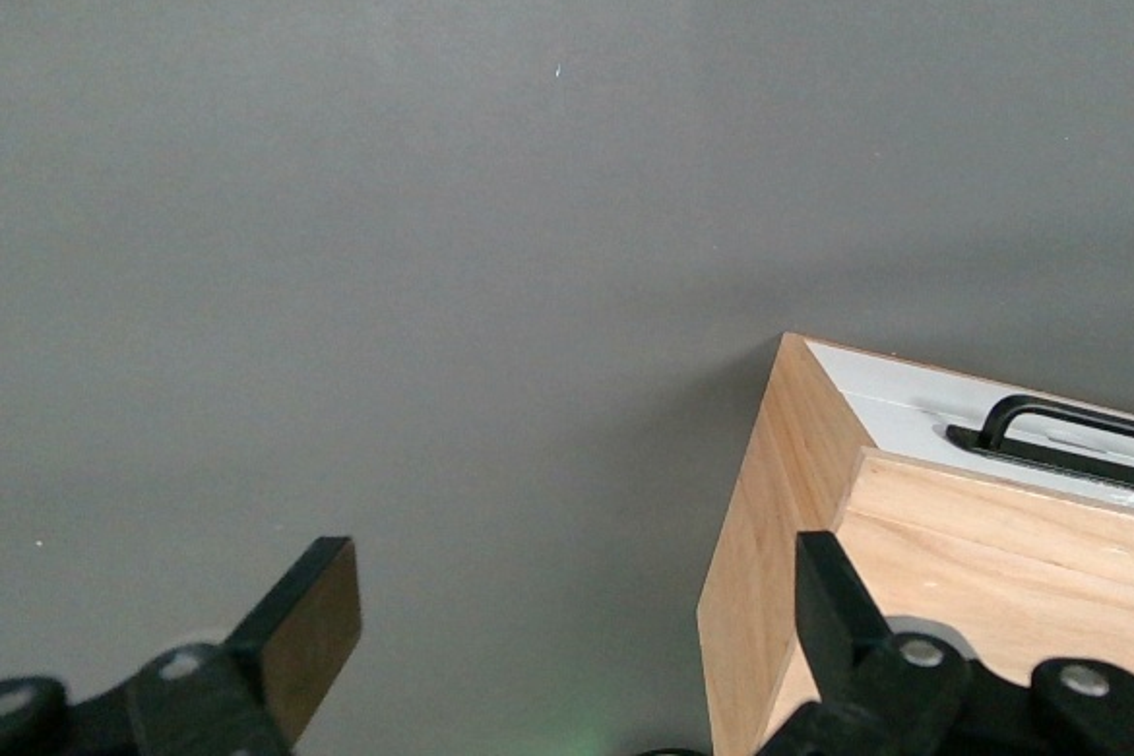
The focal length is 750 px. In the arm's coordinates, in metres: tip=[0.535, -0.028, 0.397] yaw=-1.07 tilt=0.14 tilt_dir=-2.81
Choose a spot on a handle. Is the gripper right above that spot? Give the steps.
Handle: pixel (1107, 429)
Spot straight below the gripper: (624, 261)
Error right in the picture ≈ 0.276 m
Error up in the picture ≈ -0.073 m
Picture right, in the arm's axes = (cos(yaw), sin(yaw)) = (cos(-1.07), sin(-1.07)) = (0.480, -0.877)
Picture up, in the arm's axes = (-sin(yaw), cos(yaw)) = (0.877, 0.480)
Move = error right × picture right + error up × picture up = 0.276 × (0.480, -0.877) + (-0.073) × (0.877, 0.480) = (0.068, -0.277) m
Goal = tip + move = (0.535, -0.028) + (0.068, -0.277) = (0.603, -0.305) m
Distance to move = √(0.068² + (-0.277)²) = 0.285 m
Lined up (within 0.02 m)? 0.285 ≥ 0.02, so no
